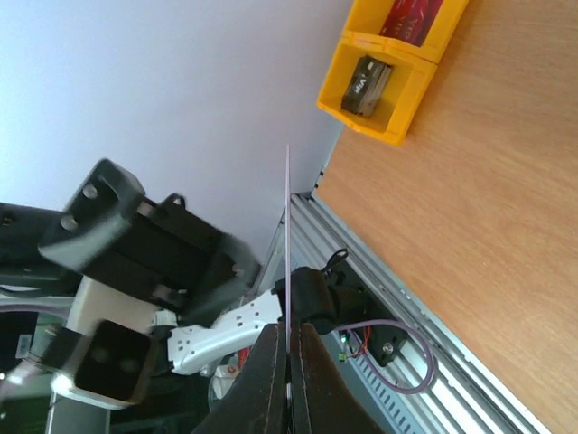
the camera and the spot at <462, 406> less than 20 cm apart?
No.

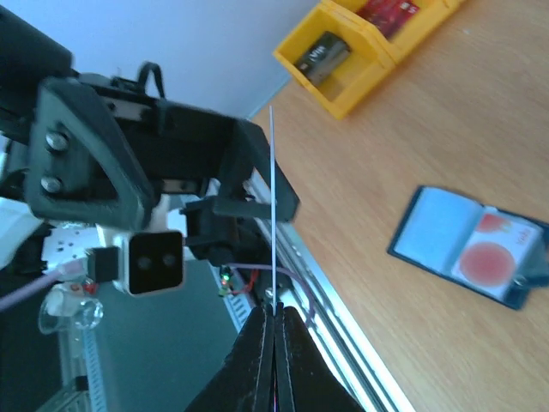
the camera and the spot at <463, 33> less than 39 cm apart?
No.

